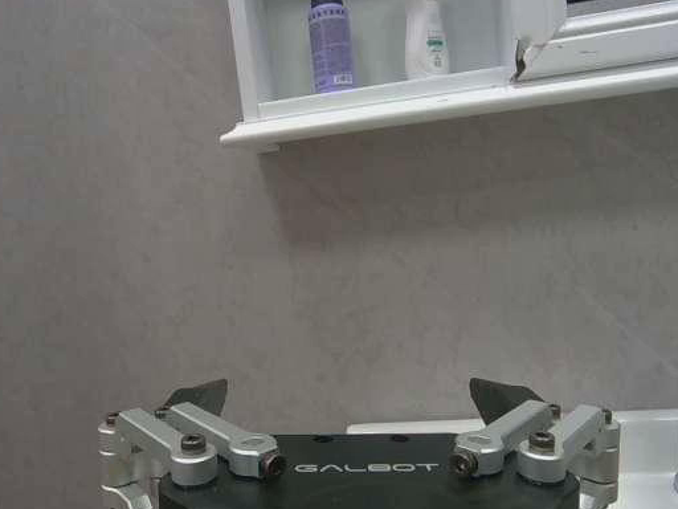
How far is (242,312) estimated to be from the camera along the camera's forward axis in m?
0.672

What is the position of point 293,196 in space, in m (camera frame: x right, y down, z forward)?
(-0.056, -0.070, 0.633)

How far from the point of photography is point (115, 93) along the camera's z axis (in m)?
0.641

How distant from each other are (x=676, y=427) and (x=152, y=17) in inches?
30.49

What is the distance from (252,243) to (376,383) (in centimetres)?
24.0

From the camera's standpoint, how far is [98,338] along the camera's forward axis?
2.322 feet

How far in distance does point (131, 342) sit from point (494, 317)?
1.575ft

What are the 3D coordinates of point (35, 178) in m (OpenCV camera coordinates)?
(-0.403, -0.101, 0.677)

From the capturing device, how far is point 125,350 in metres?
0.706

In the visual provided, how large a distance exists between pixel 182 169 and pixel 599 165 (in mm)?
488

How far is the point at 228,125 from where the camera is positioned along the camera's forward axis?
0.632m

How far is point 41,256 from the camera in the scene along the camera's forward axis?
69.6 centimetres

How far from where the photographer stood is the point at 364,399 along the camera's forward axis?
675 mm

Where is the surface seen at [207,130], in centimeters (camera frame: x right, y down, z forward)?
(-16.1, -15.1, 63.4)

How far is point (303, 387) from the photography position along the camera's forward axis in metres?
0.683

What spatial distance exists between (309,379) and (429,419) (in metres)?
0.163

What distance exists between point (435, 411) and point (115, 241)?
471mm

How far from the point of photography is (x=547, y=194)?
59.8 cm
